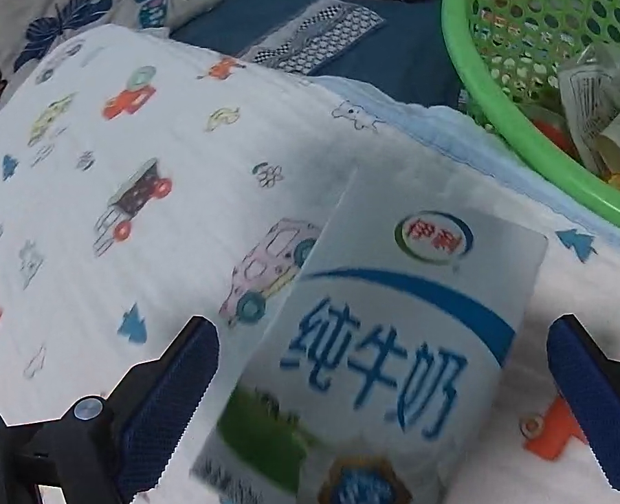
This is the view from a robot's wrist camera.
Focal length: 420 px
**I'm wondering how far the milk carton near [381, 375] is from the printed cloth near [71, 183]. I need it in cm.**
21 cm

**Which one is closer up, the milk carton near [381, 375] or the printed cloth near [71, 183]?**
The milk carton

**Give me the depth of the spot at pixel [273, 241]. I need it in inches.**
7 in

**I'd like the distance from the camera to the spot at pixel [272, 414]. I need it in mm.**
107 mm

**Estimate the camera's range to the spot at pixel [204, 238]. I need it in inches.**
7 in

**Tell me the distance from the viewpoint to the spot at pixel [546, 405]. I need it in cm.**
12 cm

